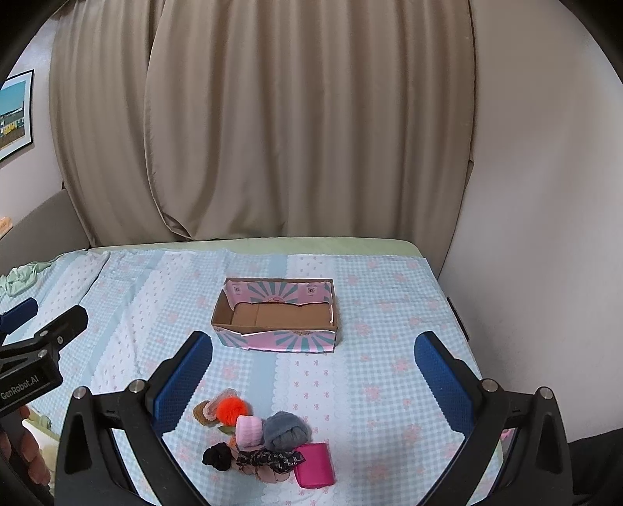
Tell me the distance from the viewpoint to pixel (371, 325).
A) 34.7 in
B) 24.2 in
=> B)
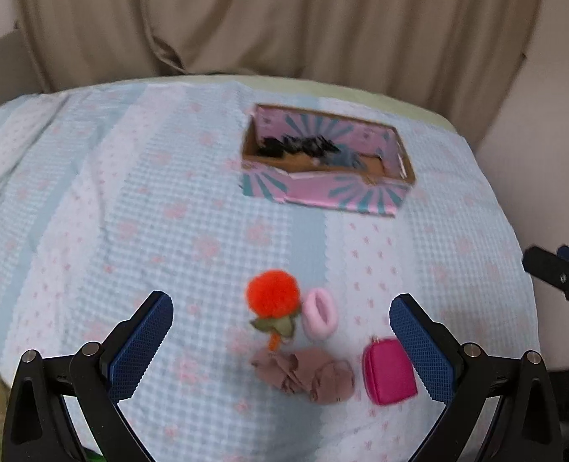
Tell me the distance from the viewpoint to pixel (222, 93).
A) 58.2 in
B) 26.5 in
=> B)
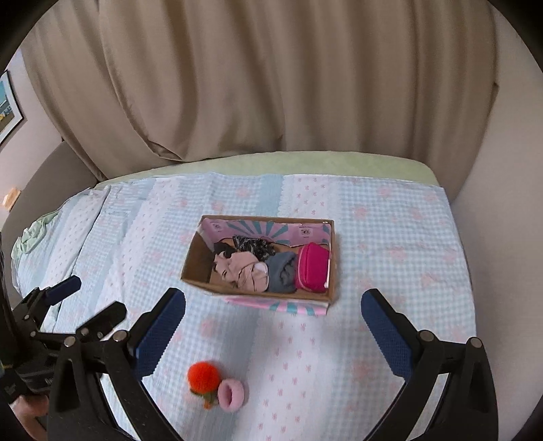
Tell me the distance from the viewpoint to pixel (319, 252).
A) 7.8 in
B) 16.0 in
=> B)
